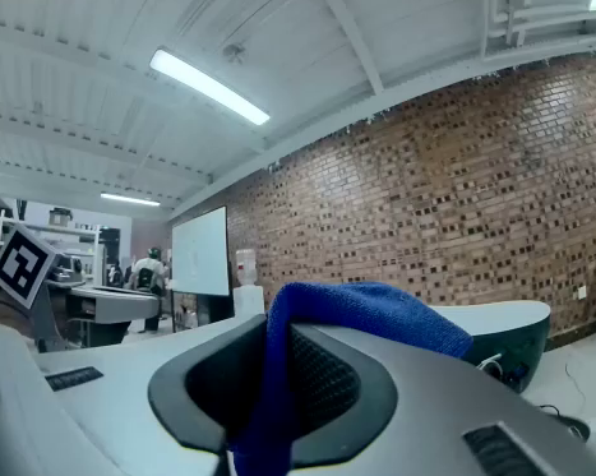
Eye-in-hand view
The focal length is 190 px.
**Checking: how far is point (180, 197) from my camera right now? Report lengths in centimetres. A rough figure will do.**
approx. 506 cm

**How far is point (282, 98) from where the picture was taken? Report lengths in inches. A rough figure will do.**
approx. 90 in

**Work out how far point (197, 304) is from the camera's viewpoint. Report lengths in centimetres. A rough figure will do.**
approx. 305 cm

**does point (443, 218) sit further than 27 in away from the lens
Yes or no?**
yes

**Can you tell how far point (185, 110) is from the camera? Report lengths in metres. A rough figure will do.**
approx. 2.03 m

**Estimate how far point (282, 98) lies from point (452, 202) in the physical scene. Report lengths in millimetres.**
approx. 2431 mm

